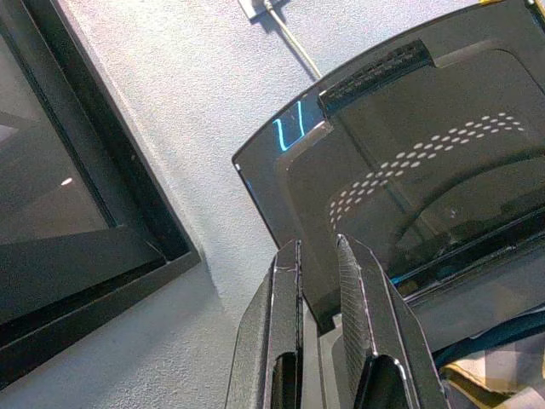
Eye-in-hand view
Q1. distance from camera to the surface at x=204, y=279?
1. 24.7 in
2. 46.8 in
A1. 1

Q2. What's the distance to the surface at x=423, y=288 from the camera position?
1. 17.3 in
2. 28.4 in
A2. 1

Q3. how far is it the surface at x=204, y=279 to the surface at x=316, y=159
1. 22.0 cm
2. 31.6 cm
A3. 2

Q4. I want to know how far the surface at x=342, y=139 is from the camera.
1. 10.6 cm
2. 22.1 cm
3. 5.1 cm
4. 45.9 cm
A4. 4

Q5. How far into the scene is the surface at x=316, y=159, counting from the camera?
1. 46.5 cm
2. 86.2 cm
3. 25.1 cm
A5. 1

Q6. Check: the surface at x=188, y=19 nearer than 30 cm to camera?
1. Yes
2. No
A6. 2

